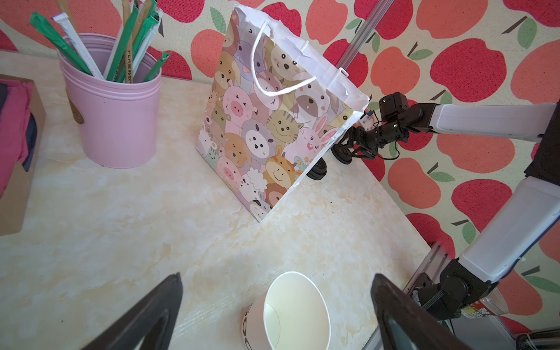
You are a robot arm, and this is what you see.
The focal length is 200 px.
What's the z-distance of point (x=426, y=235) from the camera in centimetres? 71.5
nearer the camera? point (x=362, y=225) or the takeout coffee cup at pixel (x=295, y=311) takeout coffee cup at pixel (x=295, y=311)
If I drew a straight line from the takeout coffee cup at pixel (x=295, y=311) to point (x=426, y=235), how long would it be in centimetres? 67.3
Could you figure out which of point (x=468, y=175) and point (x=126, y=39) is farther away? point (x=468, y=175)
What's the distance to the cartoon-animal paper bag at pixel (x=266, y=121) from the camera position in centimetres? 30.0
distance camera point (x=196, y=283)
In centimetres, please. 29.1
